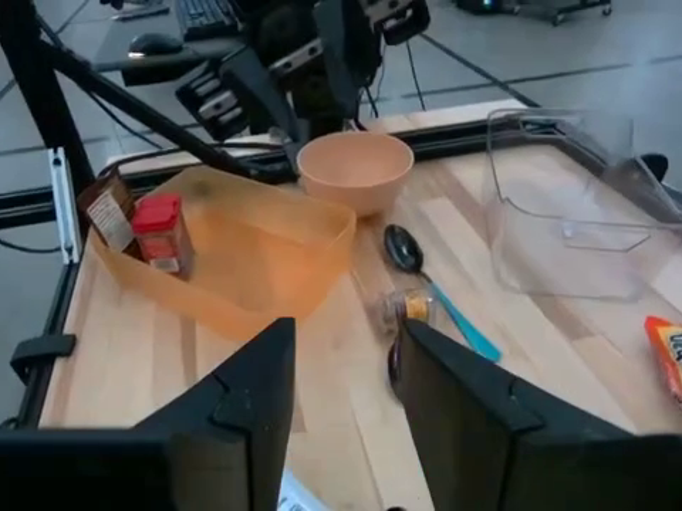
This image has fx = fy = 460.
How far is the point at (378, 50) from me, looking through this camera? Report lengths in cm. About 32.9 cm.
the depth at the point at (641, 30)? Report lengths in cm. About 412.8 cm.
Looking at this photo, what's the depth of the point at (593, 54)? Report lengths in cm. About 374.0 cm.
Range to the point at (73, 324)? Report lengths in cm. About 48.3 cm.
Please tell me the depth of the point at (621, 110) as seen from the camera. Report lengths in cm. About 304.4 cm.
